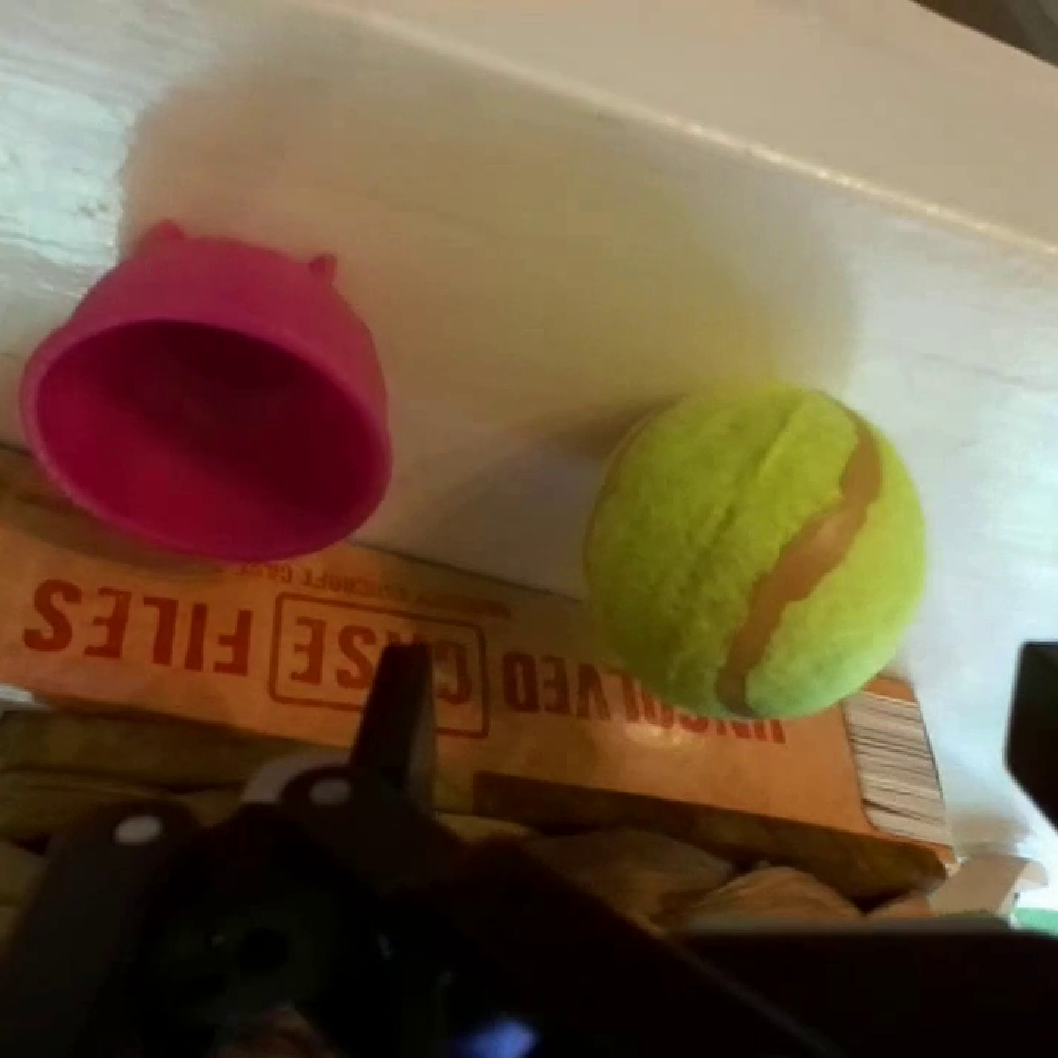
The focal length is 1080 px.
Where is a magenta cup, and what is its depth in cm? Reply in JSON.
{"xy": [203, 384], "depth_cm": 20.6}
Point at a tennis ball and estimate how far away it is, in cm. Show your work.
Pixel: (758, 523)
Edge pixels: (585, 553), (923, 553)
Size in pixels = 923 − 585 = 338 px
Physical size ≈ 5.9 cm
Depth = focal length × physical size / size in pixels = 1080 × 5.9 / 338 = 18.9 cm
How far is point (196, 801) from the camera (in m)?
0.181
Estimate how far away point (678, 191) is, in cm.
17.9
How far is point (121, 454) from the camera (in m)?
0.192
